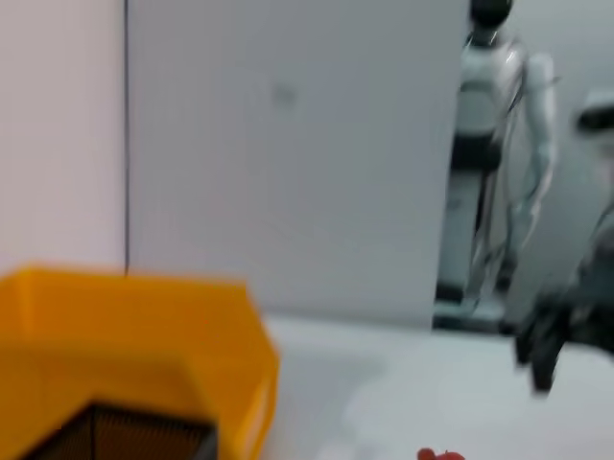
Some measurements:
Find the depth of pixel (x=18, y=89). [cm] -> about 52.3 cm
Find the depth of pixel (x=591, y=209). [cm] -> about 265.0 cm
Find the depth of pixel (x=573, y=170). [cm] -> about 262.4 cm
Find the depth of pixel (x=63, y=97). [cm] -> about 58.2 cm
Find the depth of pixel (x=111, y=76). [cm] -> about 66.1 cm
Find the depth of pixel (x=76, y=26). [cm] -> about 58.3 cm
